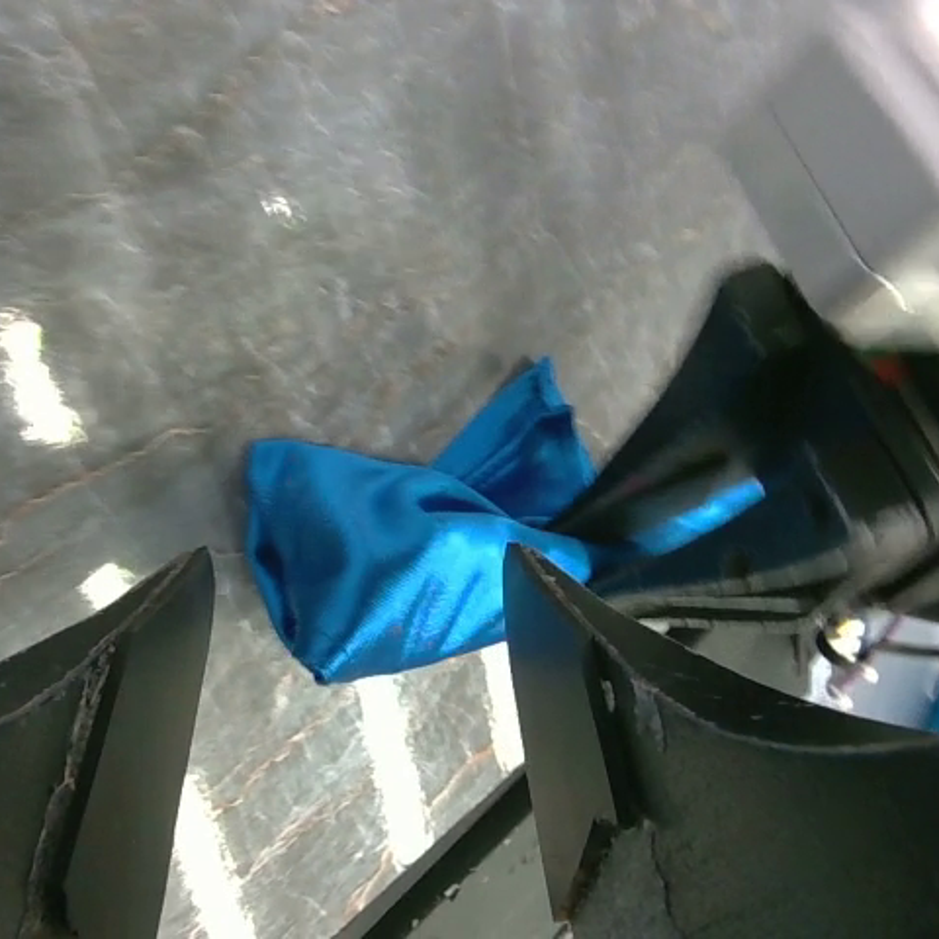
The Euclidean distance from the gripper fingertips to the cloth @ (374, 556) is 2 centimeters.
